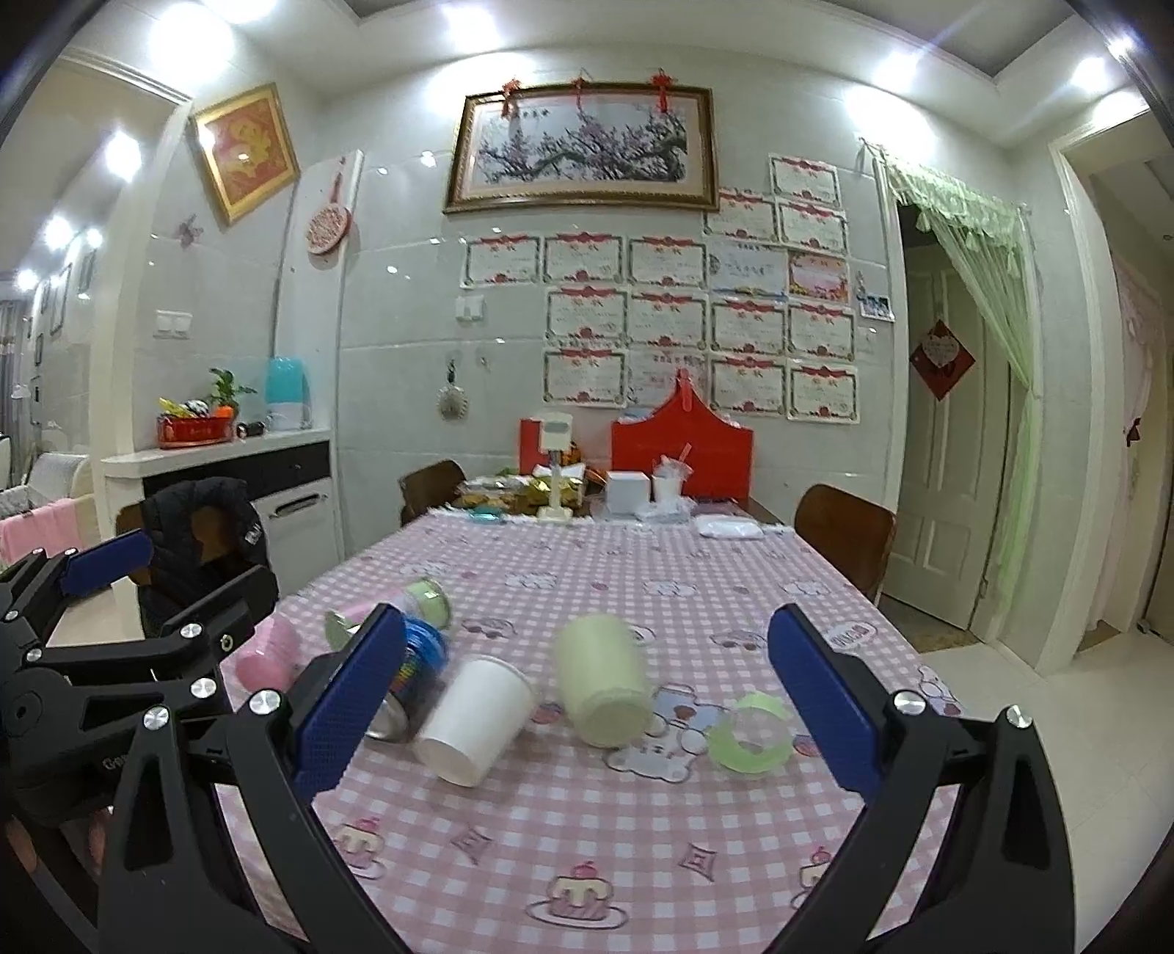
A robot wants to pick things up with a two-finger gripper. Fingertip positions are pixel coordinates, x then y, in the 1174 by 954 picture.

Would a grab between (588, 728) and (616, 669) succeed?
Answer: No

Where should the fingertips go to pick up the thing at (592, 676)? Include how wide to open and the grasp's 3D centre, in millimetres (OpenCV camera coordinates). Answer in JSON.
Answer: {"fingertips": [[547, 677], [652, 674]], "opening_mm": 90, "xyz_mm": [13, 165, 358]}

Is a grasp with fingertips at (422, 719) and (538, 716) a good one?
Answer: Yes

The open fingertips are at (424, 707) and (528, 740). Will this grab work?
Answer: Yes

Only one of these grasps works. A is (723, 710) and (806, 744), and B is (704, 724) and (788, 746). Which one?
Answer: A

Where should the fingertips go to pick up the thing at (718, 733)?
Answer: [[710, 715], [814, 740]]

